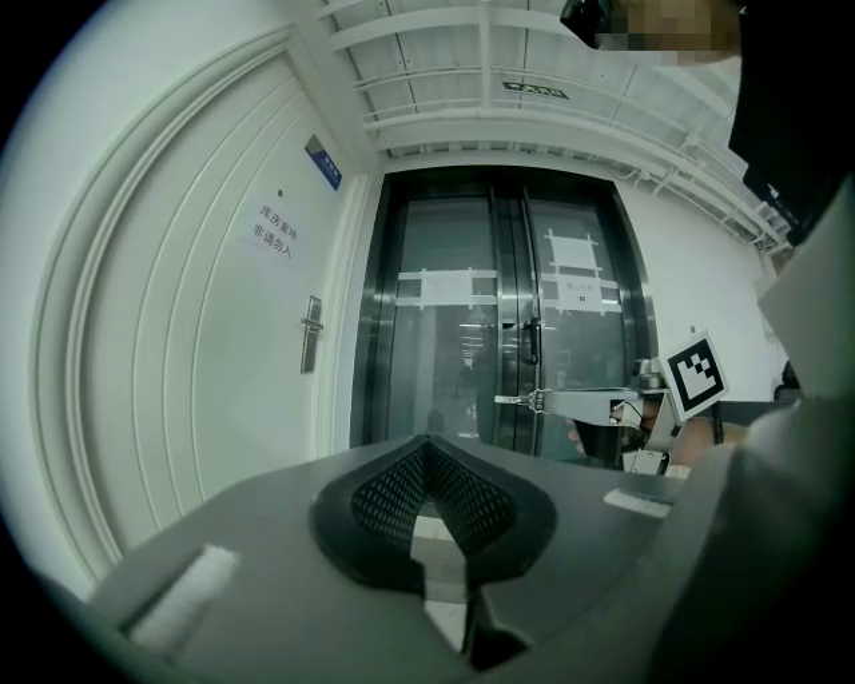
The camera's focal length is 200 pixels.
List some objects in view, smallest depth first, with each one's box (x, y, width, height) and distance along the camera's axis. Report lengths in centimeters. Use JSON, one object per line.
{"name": "white paper sign", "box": [238, 198, 67, 67], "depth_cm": 51.7}
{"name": "white paper sign", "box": [557, 274, 46, 39], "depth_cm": 107.3}
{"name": "white paper sign", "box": [550, 236, 47, 34], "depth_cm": 111.3}
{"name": "glass double door", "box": [363, 168, 276, 293], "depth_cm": 117.8}
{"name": "white paper sign", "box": [419, 270, 54, 36], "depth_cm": 122.4}

